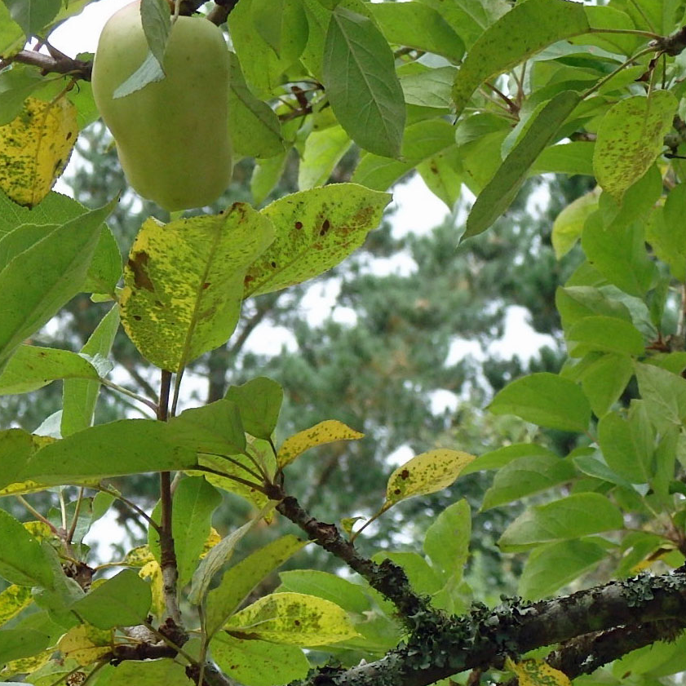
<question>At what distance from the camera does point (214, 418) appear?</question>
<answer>0.644 metres</answer>
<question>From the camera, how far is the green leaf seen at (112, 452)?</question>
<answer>0.626 metres</answer>
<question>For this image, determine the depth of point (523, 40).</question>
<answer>0.737 metres</answer>
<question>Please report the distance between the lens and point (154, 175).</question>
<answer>0.685 metres</answer>
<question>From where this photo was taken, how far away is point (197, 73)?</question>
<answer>0.672 metres</answer>
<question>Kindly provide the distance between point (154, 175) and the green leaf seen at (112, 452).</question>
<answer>0.131 metres</answer>
